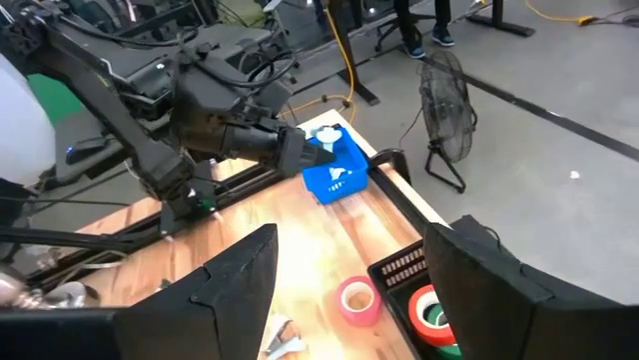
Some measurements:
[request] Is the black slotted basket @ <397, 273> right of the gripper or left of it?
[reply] My answer: right.
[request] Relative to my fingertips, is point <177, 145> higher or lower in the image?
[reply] Point <177, 145> is higher in the image.
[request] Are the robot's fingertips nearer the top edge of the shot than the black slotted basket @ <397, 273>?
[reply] Yes.
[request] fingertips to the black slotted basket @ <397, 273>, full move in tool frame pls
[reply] Go 3.5 inches right, 8.5 inches down and 10.5 inches forward.
